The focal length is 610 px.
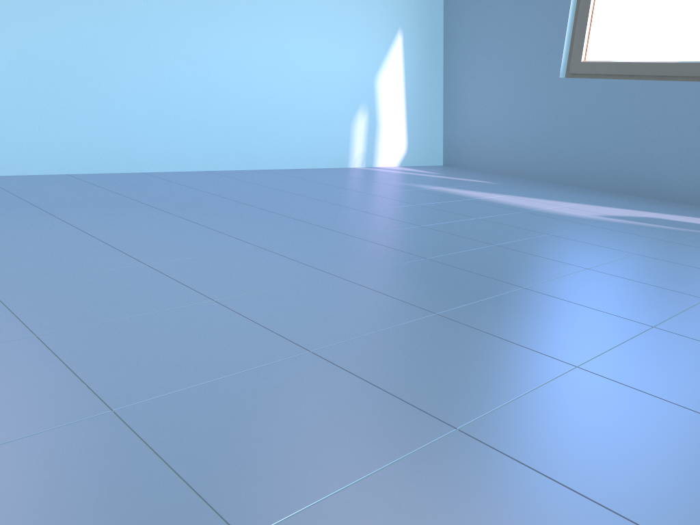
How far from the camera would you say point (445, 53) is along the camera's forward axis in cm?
480

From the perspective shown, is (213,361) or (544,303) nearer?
(213,361)

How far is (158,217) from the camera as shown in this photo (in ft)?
7.40

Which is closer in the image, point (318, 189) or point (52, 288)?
point (52, 288)

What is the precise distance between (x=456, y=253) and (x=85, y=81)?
2.17 metres

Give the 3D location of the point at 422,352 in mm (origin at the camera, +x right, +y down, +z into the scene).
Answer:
(144, 179, 1209)

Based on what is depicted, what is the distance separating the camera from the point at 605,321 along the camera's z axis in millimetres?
1470

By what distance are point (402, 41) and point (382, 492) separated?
420 centimetres

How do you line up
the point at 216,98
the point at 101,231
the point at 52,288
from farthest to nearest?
1. the point at 216,98
2. the point at 101,231
3. the point at 52,288

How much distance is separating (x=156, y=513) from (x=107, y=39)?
295cm

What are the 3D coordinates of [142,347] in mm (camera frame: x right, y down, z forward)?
(-390, 160, 1140)

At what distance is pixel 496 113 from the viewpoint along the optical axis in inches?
179

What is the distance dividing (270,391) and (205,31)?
291cm

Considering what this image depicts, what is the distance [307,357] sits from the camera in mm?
1146

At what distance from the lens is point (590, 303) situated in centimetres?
160

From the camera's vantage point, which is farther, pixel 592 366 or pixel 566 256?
pixel 566 256

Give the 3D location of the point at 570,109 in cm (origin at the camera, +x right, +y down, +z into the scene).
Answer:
(150, -104, 413)

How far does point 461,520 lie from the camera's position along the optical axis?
728mm

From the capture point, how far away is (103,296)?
1394mm

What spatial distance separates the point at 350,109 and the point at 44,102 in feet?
6.44

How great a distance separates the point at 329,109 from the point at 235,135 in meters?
0.73

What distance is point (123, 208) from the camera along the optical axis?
2368 millimetres

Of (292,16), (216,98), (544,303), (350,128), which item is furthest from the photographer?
(350,128)
